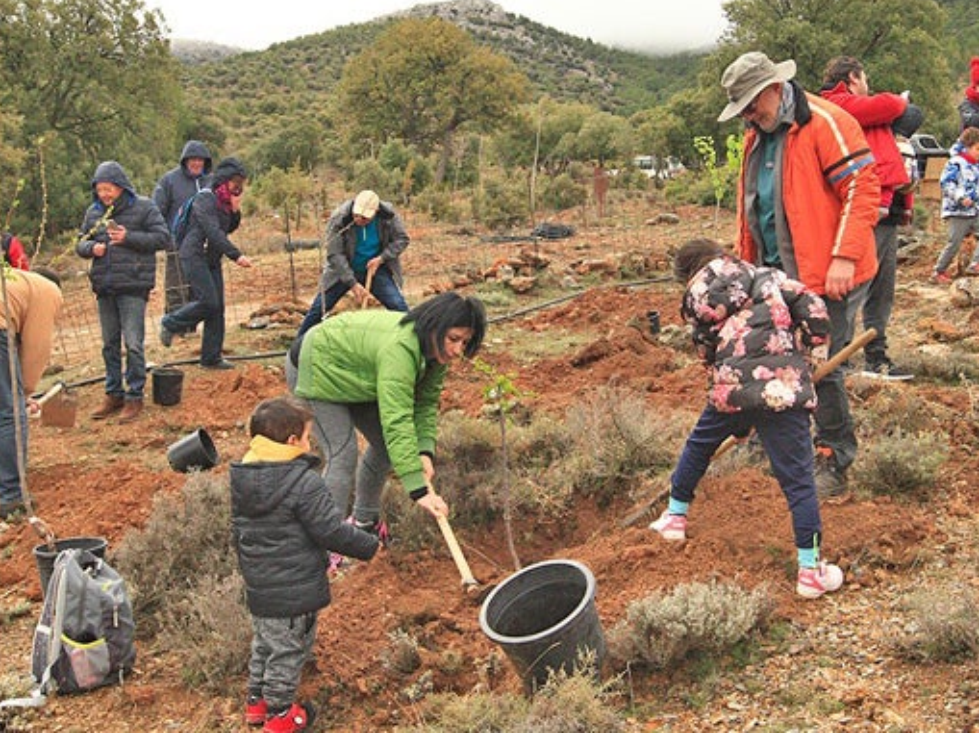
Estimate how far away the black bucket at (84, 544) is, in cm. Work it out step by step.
Edges: (39, 581), (106, 540)
Physical span ≈ 33.1 cm
Apparent span = √((106 − 39)² + (581 − 540)²) = 79 px
Focal length ≈ 910 px
Depth = focal length × physical span / apparent span = 910 × 33.1 / 79 = 381.3 cm
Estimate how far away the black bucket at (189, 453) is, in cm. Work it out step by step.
Edges: (168, 466), (214, 443)
Physical span ≈ 26.7 cm
Apparent span = √((214 − 168)² + (466 − 443)²) = 51 px
Depth = focal length × physical span / apparent span = 910 × 26.7 / 51 = 476.4 cm
